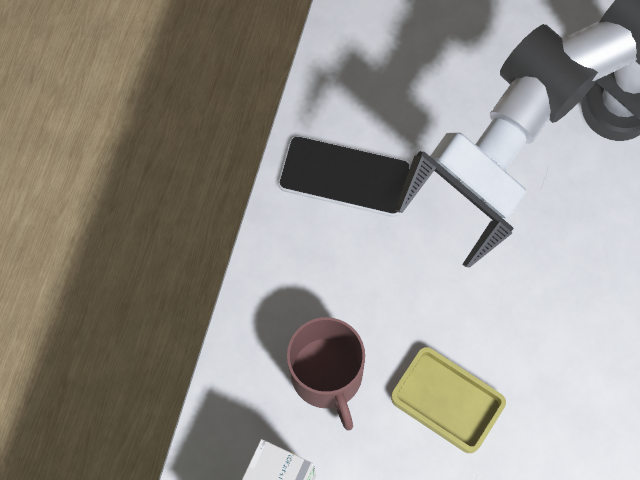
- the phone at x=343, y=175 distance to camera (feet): 4.3
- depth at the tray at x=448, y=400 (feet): 4.0
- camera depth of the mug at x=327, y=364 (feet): 4.1
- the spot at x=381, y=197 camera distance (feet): 4.3
